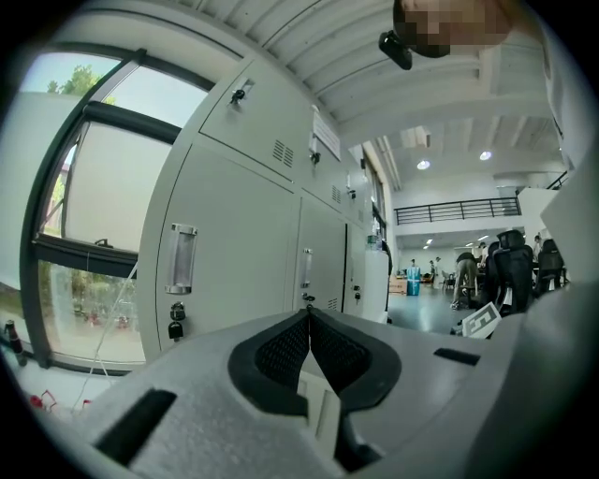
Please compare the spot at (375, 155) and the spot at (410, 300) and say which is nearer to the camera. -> the spot at (410, 300)
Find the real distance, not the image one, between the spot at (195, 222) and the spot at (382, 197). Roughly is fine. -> 6.2 m
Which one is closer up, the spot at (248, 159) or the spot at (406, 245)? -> the spot at (248, 159)
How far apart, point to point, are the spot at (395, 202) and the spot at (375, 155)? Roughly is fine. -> 2.4 m
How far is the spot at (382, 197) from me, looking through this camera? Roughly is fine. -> 5.2 m
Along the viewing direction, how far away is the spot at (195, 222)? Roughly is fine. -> 0.2 m
